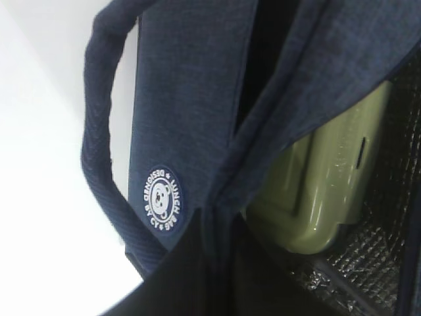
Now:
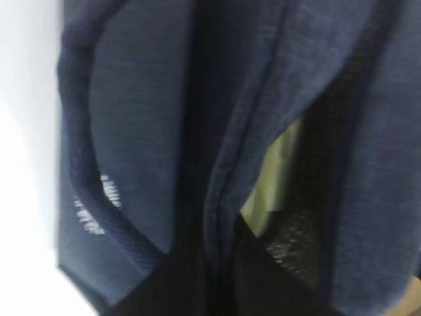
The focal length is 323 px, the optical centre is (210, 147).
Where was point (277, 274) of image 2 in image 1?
on the gripper
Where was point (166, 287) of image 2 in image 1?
on the gripper
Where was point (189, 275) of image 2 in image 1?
on the gripper
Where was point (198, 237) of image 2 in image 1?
on the gripper
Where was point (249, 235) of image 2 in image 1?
on the gripper
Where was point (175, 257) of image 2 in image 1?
on the gripper
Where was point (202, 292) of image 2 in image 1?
on the gripper
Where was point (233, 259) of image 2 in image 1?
on the gripper
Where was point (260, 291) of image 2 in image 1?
on the gripper
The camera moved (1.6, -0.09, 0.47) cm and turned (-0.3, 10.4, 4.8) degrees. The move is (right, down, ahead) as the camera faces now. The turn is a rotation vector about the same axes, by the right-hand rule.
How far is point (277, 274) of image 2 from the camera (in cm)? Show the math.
In image 1: it moves with the camera, so can't triangulate
Depth by eye ≈ 7.7 cm
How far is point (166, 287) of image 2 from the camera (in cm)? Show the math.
In image 1: it moves with the camera, so can't triangulate
Depth by eye ≈ 7.1 cm
